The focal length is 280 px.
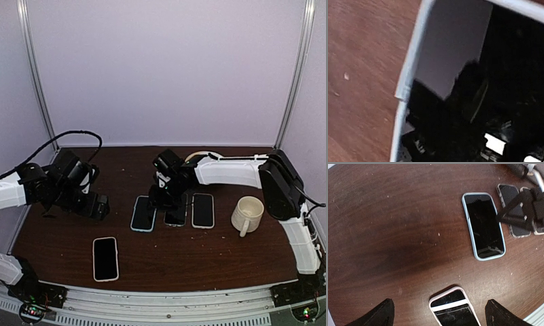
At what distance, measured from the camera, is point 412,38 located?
12.6cm

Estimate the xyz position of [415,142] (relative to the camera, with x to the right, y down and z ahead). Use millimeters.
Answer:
(-11, 30, 137)

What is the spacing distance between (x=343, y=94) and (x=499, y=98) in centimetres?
12.6

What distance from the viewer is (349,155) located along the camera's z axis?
205mm

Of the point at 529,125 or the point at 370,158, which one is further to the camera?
the point at 370,158

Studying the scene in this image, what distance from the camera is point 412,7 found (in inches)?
5.39

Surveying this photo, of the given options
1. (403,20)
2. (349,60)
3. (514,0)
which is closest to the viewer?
(514,0)

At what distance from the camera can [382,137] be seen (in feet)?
0.565

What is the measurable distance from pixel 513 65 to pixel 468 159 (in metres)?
0.048

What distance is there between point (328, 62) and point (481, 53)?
0.137 meters

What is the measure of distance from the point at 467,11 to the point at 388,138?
0.322 ft

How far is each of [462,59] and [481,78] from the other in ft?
0.037

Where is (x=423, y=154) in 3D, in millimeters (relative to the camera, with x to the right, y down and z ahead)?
(-7, 36, 135)

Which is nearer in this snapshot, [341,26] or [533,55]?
[533,55]

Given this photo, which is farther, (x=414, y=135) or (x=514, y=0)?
(x=414, y=135)

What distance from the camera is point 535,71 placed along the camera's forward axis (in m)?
0.092

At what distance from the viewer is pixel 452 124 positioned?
120 millimetres

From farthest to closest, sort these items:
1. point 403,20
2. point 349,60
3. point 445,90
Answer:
1. point 349,60
2. point 403,20
3. point 445,90

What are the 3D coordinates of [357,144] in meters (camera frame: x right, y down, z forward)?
(-0.058, 0.045, 0.194)

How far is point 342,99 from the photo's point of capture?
0.639ft

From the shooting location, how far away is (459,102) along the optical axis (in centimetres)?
11.6

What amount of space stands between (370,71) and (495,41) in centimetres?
9.2

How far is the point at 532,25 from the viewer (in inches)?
3.49
